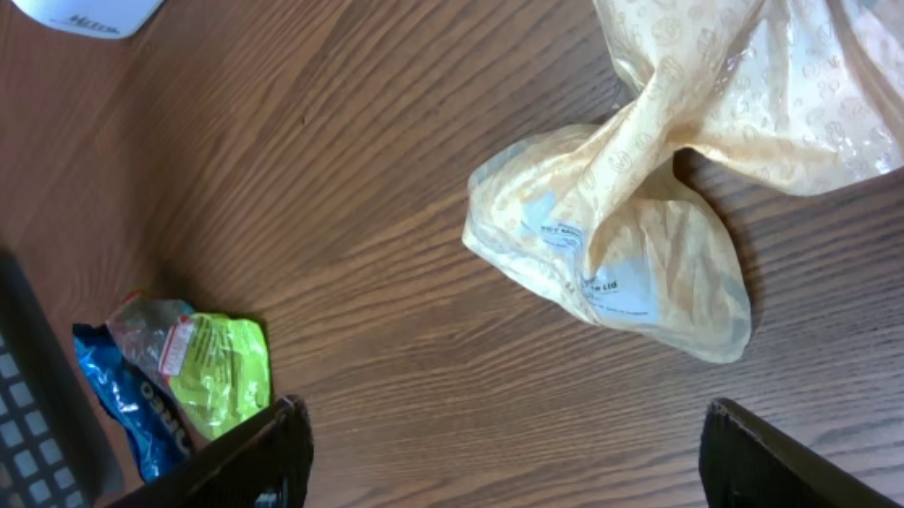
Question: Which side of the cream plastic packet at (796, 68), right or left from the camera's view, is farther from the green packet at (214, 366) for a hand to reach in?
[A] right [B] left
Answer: [A]

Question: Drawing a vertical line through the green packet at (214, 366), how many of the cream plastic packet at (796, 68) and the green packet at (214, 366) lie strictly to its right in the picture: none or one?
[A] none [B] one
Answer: [B]

